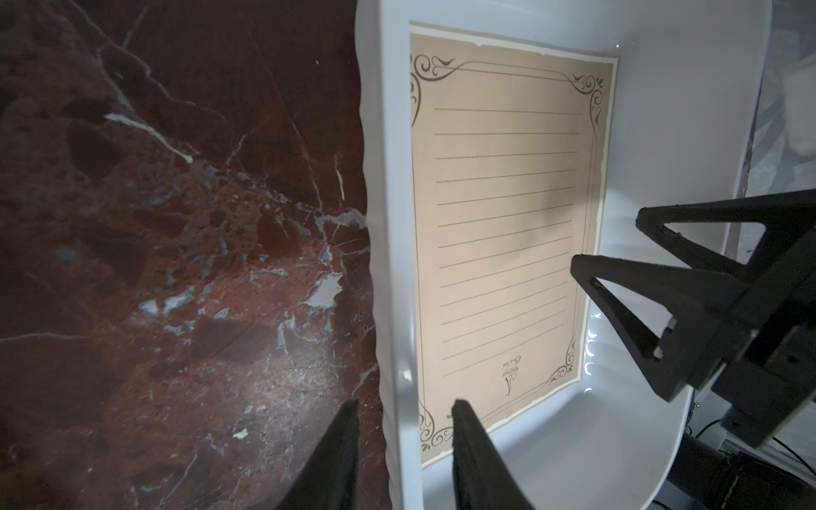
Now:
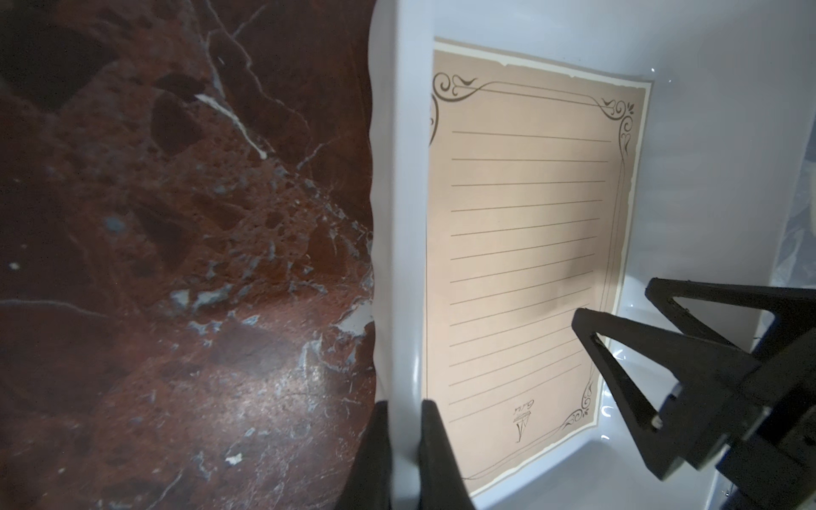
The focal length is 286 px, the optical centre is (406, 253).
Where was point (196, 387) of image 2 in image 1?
[188, 381]
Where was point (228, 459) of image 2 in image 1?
[235, 435]
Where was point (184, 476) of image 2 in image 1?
[200, 455]
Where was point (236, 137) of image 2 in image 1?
[157, 148]
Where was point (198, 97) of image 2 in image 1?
[107, 117]
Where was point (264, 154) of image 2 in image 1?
[190, 158]
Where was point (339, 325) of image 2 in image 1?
[308, 302]
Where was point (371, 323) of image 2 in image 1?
[341, 294]
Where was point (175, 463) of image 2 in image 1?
[188, 446]
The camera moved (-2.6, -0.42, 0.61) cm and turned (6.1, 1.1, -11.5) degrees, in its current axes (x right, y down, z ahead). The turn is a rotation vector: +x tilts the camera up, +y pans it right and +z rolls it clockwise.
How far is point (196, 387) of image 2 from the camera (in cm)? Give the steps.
Same point in image 1: (188, 381)
Lens distortion: small
With the camera's turn undone = (188, 381) rotated by (-6.1, -1.1, 11.5) degrees = (143, 371)
Shift in x = 143 - 196 = -53 px
Pixels from centre = 143 - 406 = -263 px
Depth = (focal length * move right - pixels from centre * move ahead) / shift = (286 * (-2.6) - (-263) * 0.61) / (-53) = (-743.6 - (-160.43)) / (-53) = -583.17 / (-53) = 11.0 cm
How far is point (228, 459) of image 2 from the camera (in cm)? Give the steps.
Same point in image 1: (235, 435)
Lens distortion: small, but non-square pixels can throw off triangulation
Depth by eye: about 12.5 cm
